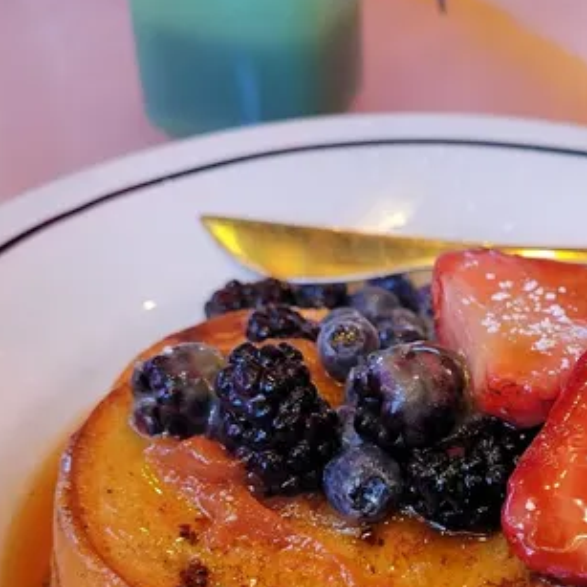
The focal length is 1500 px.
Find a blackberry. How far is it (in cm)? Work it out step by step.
Position in the image: (274, 419)
Opposite edges: (243, 343), (304, 492)
Span in the image = √((304 - 243)² + (492 - 343)²) = 161 px
Real span ≈ 2.9 cm
Distance from the camera = focal length · real span / span in the image = 1500 · 2.9 / 161 = 27.0 cm
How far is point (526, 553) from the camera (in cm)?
25.6
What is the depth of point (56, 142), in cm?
40.2
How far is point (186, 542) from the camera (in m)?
0.27
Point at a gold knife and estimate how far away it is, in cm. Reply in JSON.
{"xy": [415, 255], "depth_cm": 33.5}
